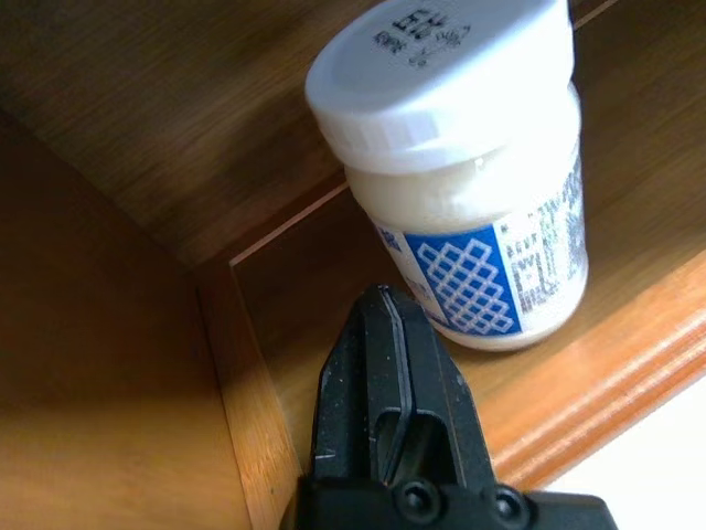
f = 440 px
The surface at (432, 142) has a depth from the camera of 8.2 cm.
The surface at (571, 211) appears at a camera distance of 11.1 cm.
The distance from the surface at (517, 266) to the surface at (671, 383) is 5.1 cm.
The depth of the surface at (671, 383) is 11.2 cm.
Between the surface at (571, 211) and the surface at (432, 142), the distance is 5.1 cm.
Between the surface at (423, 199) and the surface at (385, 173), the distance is 1.1 cm.
